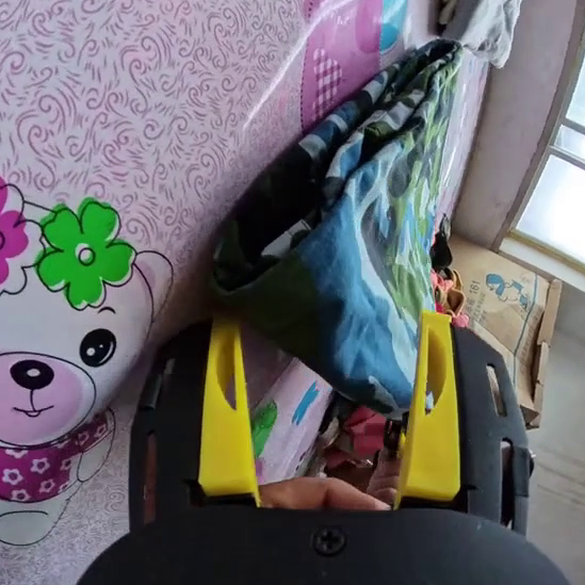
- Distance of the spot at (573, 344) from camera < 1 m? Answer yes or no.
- No
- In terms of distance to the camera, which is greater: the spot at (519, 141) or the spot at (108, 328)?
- Looks like the spot at (519, 141).
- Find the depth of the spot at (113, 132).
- Approximately 0.09 m.
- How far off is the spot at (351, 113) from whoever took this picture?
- Estimated at 0.19 m.
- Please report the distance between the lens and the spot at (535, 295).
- 1.81 m, roughly.
